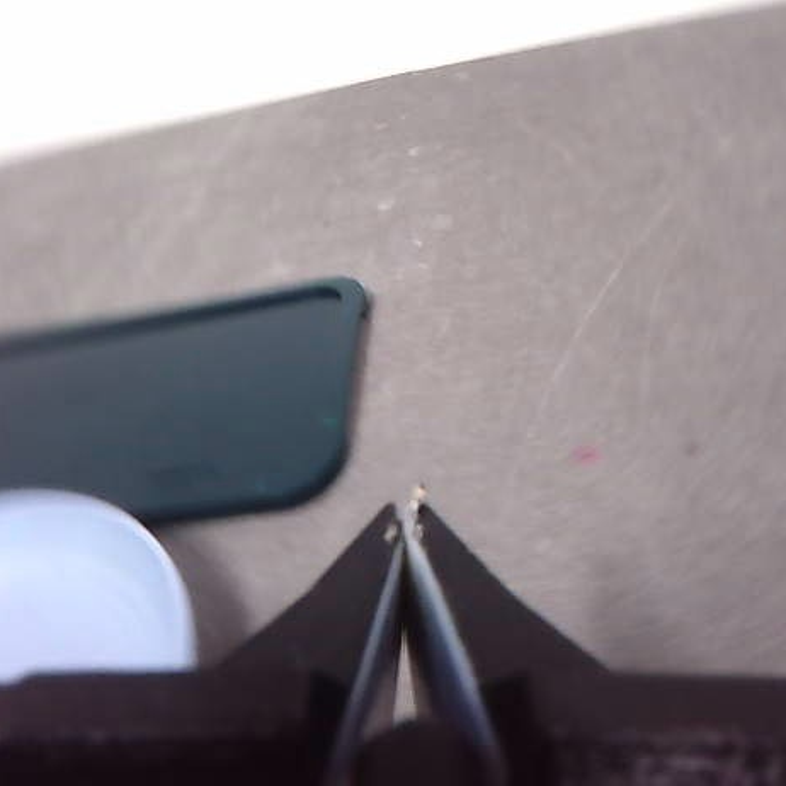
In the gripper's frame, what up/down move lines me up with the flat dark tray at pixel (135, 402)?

You'd move 72 millimetres down.

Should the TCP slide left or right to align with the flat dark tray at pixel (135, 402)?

Hmm, left.

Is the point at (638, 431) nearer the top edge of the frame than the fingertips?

Yes.

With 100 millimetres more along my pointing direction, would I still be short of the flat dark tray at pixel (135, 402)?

yes

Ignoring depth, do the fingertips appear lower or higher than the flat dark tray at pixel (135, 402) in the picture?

In the picture, the fingertips appear lower than the flat dark tray at pixel (135, 402).

